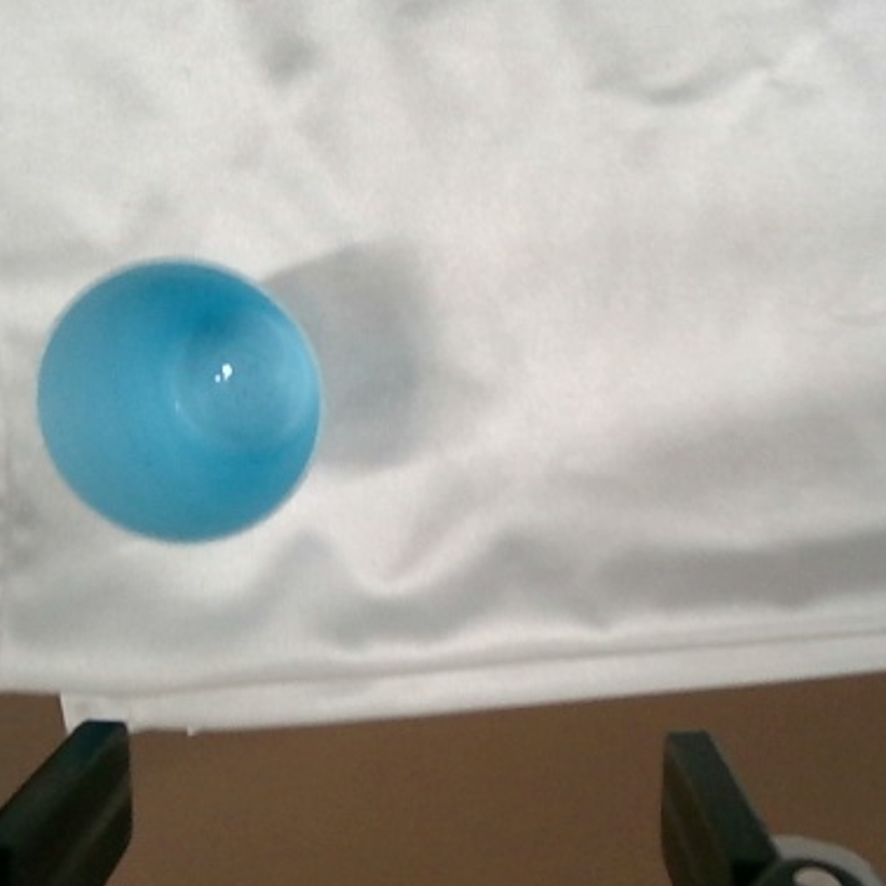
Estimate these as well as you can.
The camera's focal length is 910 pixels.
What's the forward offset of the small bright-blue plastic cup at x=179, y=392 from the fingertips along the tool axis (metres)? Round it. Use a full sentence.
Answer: For the fingertips to be even with the small bright-blue plastic cup at x=179, y=392, the arm must advance 0.10 metres.
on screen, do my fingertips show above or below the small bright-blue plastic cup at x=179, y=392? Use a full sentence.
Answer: The fingertips appear below the small bright-blue plastic cup at x=179, y=392 in the photo.
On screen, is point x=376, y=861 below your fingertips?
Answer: Yes.
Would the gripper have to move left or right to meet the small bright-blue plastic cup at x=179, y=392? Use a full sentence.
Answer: The small bright-blue plastic cup at x=179, y=392 is positioned to the gripper's left.
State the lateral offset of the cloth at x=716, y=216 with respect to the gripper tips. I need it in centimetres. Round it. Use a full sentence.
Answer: With respect to the gripper tips, the lateral displacement of the cloth at x=716, y=216 is 10 centimetres to the right.
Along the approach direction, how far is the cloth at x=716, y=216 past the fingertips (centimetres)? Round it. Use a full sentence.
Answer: Projected onto the approach axis, the distance from the fingertips to the cloth at x=716, y=216 comes to 16 centimetres.
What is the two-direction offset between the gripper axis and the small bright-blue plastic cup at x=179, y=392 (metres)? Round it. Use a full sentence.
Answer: Aligning the claw with the small bright-blue plastic cup at x=179, y=392 in the gripper frame takes 0.07 metres to the left and 0.06 metres up.
